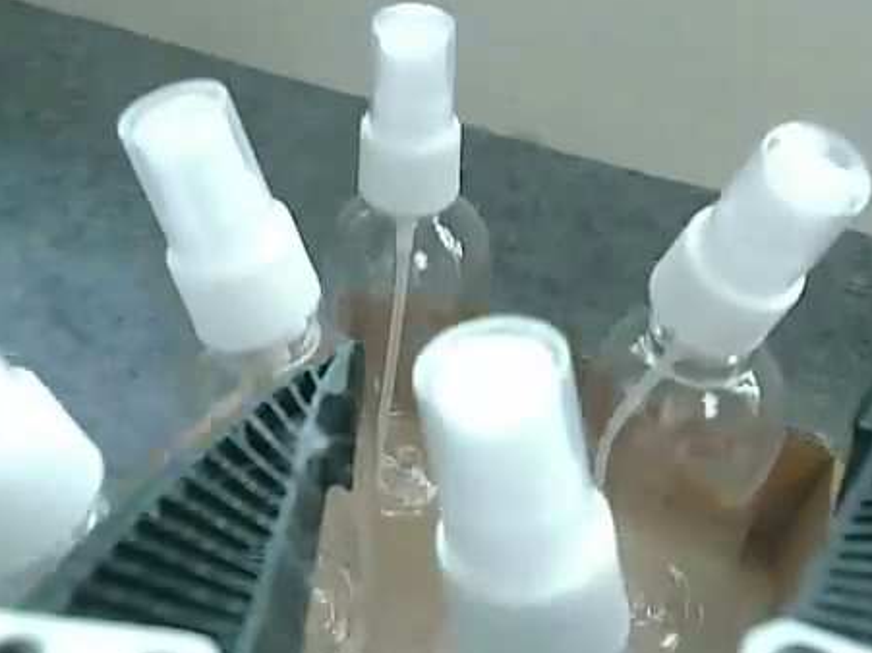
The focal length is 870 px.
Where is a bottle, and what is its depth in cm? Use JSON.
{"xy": [683, 389], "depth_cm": 17.0}
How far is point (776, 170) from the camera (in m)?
0.134
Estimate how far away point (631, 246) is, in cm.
35.3
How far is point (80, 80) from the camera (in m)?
0.444
